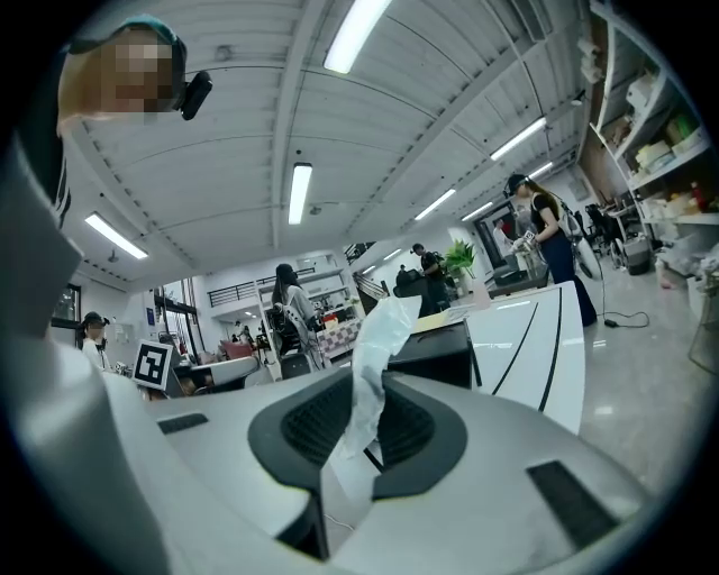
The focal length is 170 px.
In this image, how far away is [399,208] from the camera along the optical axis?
13.668 feet

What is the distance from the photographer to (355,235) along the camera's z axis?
4737 millimetres

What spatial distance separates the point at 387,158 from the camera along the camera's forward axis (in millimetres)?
2355

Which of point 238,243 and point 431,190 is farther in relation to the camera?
point 431,190

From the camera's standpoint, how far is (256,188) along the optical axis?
80.76 inches

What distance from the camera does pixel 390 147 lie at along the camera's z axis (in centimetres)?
212.9

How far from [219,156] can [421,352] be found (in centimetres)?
252.4

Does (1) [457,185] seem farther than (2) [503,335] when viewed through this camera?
Yes

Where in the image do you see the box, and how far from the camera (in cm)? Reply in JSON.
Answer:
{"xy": [437, 346], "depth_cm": 29.8}

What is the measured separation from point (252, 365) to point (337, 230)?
14.707 feet

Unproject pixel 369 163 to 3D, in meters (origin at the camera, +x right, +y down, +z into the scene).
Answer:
(0.173, -1.914, 2.368)

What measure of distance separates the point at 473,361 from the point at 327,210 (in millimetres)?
3620

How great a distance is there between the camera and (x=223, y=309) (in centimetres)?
642.5

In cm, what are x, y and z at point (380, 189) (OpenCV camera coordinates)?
(43.8, -187.2, 309.7)

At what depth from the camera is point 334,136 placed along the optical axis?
170.7 centimetres

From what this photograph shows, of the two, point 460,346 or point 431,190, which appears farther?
point 431,190

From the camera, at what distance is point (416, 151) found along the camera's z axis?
7.096ft

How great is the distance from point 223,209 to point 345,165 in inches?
79.95
